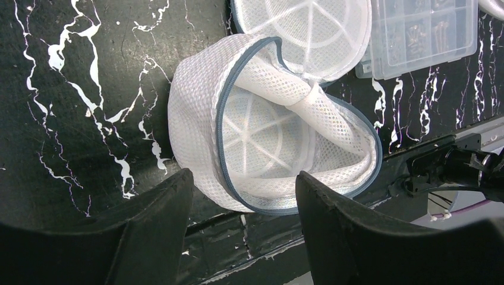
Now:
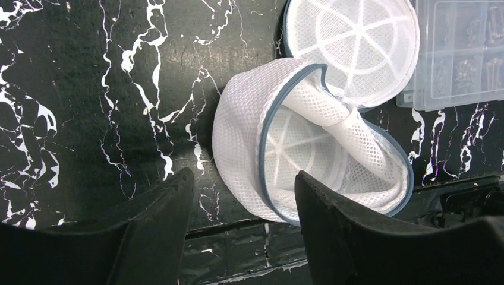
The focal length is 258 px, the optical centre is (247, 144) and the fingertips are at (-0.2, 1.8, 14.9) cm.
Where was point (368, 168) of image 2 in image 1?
[336, 143]
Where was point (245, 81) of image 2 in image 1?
[193, 64]
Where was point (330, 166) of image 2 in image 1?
[299, 147]
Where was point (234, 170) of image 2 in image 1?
[198, 164]
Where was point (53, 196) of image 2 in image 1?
out of view
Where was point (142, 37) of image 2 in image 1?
[70, 28]
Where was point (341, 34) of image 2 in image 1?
[293, 7]
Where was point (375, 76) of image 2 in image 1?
[333, 48]
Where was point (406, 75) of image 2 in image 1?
[362, 44]
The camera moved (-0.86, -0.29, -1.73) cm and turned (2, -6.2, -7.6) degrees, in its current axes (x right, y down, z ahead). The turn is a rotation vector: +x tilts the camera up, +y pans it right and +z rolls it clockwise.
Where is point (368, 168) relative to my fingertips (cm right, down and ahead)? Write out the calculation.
Same point in image 1: (336, 143)
Lens distortion: small
With the camera's turn undone = (336, 143) rotated by (-2, 6.2, 7.6) degrees = (367, 166)
Shift in y = 166 - 168 = -2 px, too small to triangulate
Depth by eye ≈ 25.0 cm
Right of the camera = (x - centre x) * depth / focal length = (368 - 247) * 25.0 / 258 = 11.7 cm
Down from the camera = (y - centre y) * depth / focal length = (168 - 144) * 25.0 / 258 = 2.3 cm
From the fingertips = (right, down, depth) - fingertips = (11.7, 2.3, 25.0) - (-0.2, 1.8, 14.9) = (11.9, 0.5, 10.1) cm
Between the fingers? no
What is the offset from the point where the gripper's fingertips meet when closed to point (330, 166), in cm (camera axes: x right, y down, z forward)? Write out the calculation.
Same point in image 1: (299, 147)
Lens distortion: small
With the camera's turn undone = (299, 147) rotated by (-2, 6.2, 7.6) degrees = (327, 165)
Shift in x = 327 - 330 = -3 px, too small to triangulate
Depth by eye ≈ 30.4 cm
Right of the camera = (x - centre x) * depth / focal length = (330 - 247) * 30.4 / 258 = 9.8 cm
Down from the camera = (y - centre y) * depth / focal length = (166 - 144) * 30.4 / 258 = 2.6 cm
From the fingertips = (right, down, depth) - fingertips = (9.8, 2.6, 30.4) - (-0.2, 1.8, 14.9) = (10.0, 0.8, 15.5) cm
Between the fingers? no
